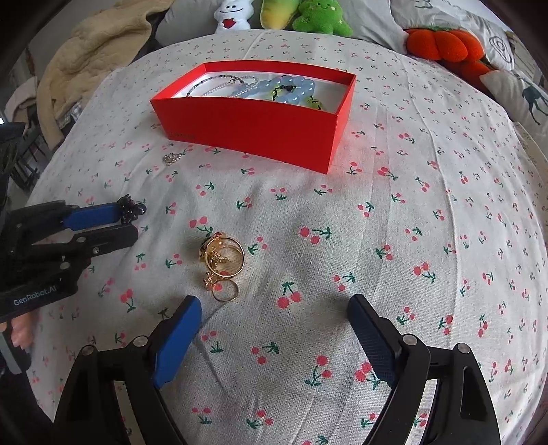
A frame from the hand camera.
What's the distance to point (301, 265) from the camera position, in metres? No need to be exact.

Approximately 0.12m

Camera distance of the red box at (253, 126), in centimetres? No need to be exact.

Approximately 14cm

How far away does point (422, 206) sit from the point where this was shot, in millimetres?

Approximately 135mm

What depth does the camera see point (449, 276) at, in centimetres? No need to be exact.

Approximately 11cm

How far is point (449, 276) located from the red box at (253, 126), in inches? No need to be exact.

Approximately 7in

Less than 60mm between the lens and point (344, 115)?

No

